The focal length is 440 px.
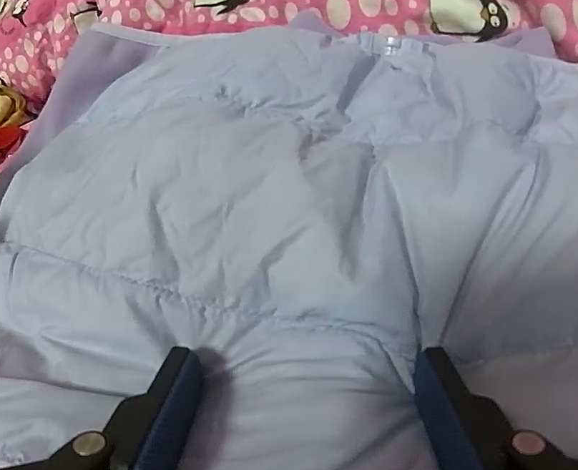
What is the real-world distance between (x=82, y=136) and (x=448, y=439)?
0.193 metres

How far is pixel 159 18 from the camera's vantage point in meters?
0.338

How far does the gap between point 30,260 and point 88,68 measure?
5.63 inches

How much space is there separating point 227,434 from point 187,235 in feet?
0.204

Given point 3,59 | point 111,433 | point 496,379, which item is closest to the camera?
point 111,433

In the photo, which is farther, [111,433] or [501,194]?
[501,194]

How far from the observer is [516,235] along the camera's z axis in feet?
0.376

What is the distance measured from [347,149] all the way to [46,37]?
41.4 cm

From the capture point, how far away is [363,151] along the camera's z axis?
0.146m

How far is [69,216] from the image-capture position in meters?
0.158

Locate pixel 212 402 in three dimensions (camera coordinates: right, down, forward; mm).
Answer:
(-21, 45, 110)

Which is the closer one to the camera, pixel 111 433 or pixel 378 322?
pixel 111 433

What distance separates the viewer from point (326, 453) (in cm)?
9.5

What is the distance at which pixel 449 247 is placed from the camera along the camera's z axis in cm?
12.0

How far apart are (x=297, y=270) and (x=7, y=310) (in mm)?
123

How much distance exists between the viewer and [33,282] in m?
0.150

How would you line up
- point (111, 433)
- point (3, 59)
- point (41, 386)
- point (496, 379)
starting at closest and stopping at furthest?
point (111, 433) < point (496, 379) < point (41, 386) < point (3, 59)

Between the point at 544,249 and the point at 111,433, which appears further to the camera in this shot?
the point at 544,249

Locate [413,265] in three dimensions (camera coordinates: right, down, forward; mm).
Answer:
(35, 9, 121)

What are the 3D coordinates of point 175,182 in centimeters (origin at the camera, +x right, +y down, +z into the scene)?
(-3.9, -1.8, 14.5)

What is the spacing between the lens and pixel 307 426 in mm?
101

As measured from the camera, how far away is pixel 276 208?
0.431ft

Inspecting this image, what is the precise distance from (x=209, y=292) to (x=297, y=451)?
2.11 inches
